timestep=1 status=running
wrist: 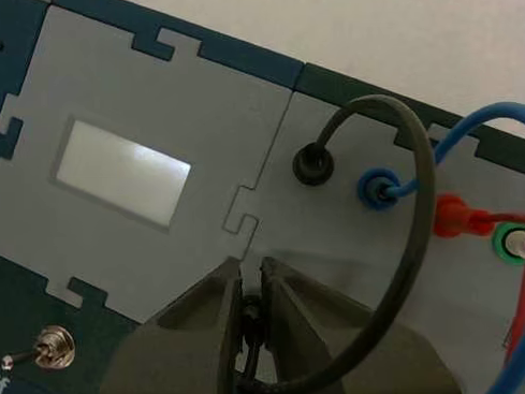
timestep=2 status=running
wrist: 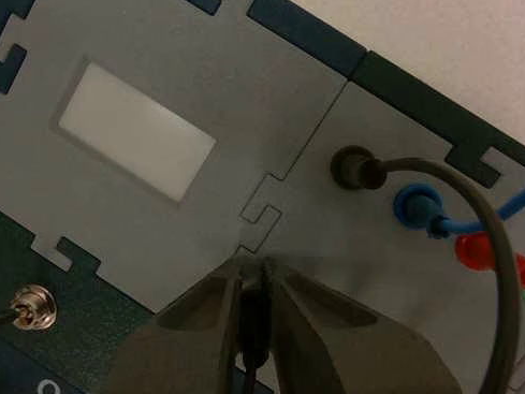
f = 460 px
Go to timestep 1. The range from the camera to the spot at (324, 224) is 15.6cm.
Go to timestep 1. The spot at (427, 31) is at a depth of 17.4cm.
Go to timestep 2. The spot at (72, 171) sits 14.0cm from the camera.
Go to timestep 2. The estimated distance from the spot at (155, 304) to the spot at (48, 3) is 9.9cm.
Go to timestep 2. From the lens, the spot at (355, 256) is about 14.0cm away.
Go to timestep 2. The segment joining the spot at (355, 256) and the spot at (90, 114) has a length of 9.2cm.
